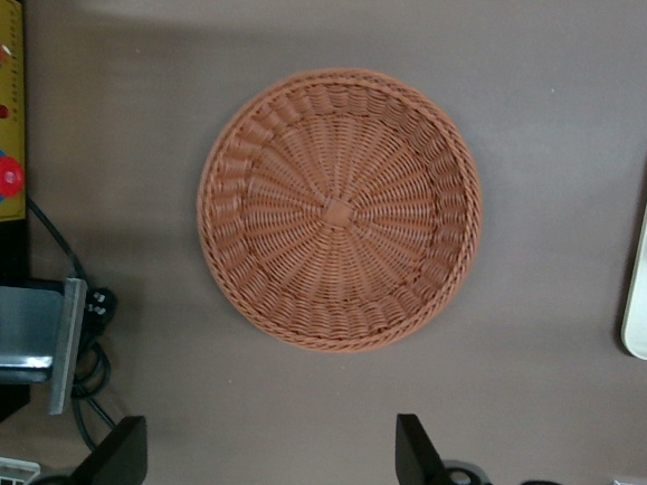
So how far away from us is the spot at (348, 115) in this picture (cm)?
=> about 46.8 centimeters
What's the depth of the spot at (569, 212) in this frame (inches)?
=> about 19.5 inches
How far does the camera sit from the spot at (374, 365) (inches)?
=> about 20.7 inches
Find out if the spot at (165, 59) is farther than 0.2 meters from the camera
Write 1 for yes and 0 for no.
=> 1
